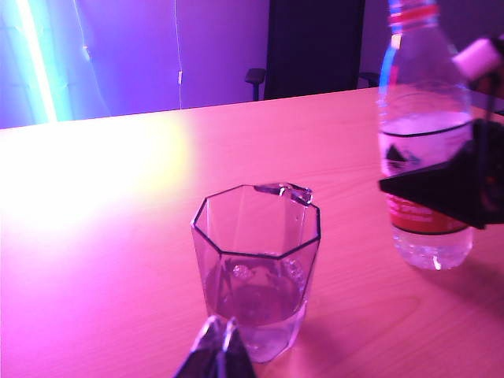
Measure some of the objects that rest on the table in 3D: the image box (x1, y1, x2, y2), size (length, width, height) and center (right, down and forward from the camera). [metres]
clear glass cup: [191, 183, 321, 362]; [0.077, 0.075, 0.106]; [0.003, 0.061, 0.250] m

